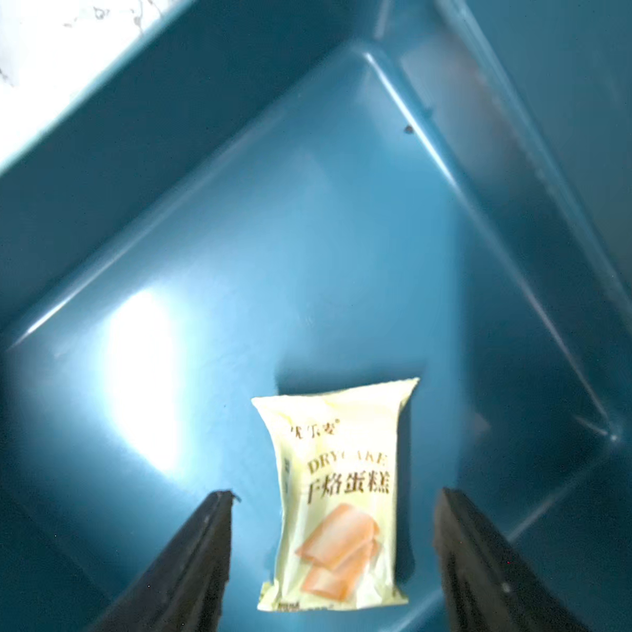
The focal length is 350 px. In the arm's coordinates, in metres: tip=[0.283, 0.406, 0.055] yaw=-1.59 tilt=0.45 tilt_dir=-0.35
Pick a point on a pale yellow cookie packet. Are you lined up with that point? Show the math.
Pale yellow cookie packet: at (332, 431)
Where the gripper would land: (313, 463)
Error right in the image ~ 0.007 m
Error up in the image ~ 0.010 m
Image right, in the arm's axes = (cos(yaw), sin(yaw)) = (cos(-1.59), sin(-1.59)) = (-0.019, -1.000)
Image up, in the arm's axes = (-sin(yaw), cos(yaw)) = (1.000, -0.019)
Move = error right * image right + error up * image up = 0.007 * (-0.019, -1.000) + 0.010 * (1.000, -0.019) = (0.010, -0.007) m
Goal = tip + move = (0.283, 0.406) + (0.010, -0.007) = (0.293, 0.399) m
Length of the move = sqrt(0.010**2 + (-0.007)**2) = 0.012 m
Lined up (within 0.02 m)? 0.012 < 0.02, so yes
